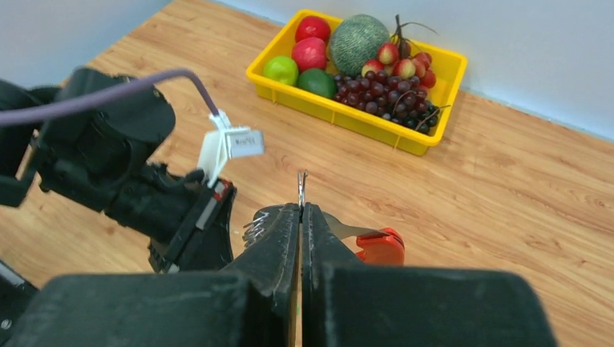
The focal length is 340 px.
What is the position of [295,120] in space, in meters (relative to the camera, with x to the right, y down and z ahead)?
(-0.022, -0.102, 0.661)

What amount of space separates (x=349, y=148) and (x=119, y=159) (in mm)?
440

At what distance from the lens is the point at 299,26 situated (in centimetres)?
73.1

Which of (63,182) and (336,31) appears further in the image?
(336,31)

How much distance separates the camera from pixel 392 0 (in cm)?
67.8

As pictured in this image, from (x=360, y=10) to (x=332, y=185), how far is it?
39.9 centimetres

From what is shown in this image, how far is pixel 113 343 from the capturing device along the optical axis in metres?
0.030

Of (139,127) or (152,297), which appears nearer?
(152,297)

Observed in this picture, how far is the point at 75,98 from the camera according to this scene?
207 millimetres

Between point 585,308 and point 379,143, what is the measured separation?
382 mm

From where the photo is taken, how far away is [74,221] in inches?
21.05

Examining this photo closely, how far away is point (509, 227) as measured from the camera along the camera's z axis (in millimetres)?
550

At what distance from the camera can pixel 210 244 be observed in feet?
1.039

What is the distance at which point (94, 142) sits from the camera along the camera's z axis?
230 millimetres

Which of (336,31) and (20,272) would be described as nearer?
(20,272)

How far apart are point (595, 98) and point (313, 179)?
0.536m

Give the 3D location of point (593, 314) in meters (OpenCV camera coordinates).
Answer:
(0.395, 0.195, 0.481)
